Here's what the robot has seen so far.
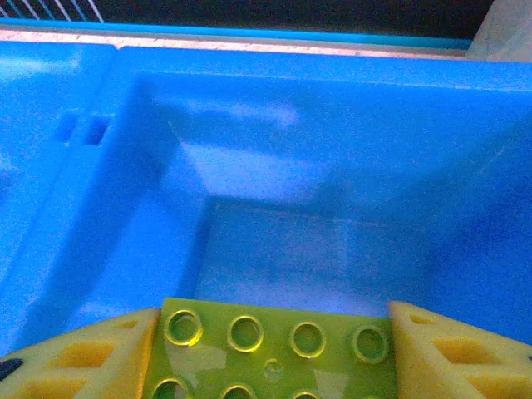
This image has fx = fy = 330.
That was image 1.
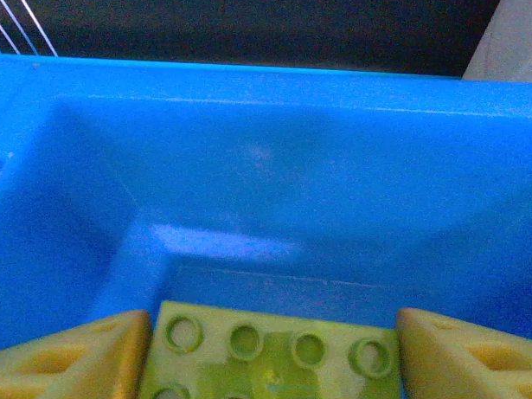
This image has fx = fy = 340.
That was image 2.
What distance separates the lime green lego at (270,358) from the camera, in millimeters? 81
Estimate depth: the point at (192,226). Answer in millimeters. 134
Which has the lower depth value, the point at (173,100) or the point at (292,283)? point at (173,100)
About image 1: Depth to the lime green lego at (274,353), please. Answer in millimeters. 80
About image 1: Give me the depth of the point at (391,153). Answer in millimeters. 130
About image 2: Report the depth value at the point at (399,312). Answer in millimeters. 90
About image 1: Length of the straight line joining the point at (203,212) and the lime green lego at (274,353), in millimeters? 115
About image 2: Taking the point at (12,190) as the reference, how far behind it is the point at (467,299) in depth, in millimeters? 66
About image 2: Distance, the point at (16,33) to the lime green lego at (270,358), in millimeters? 345
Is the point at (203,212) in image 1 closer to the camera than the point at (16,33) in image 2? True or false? true
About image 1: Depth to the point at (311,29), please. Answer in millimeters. 271
